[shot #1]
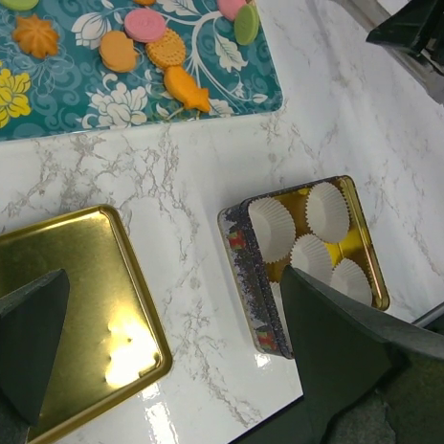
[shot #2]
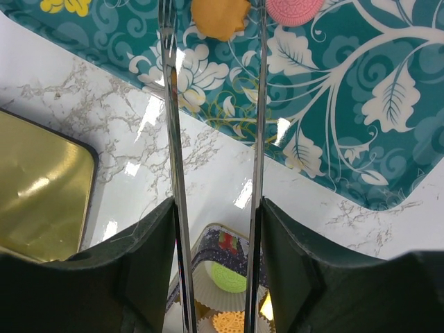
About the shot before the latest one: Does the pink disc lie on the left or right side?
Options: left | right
left
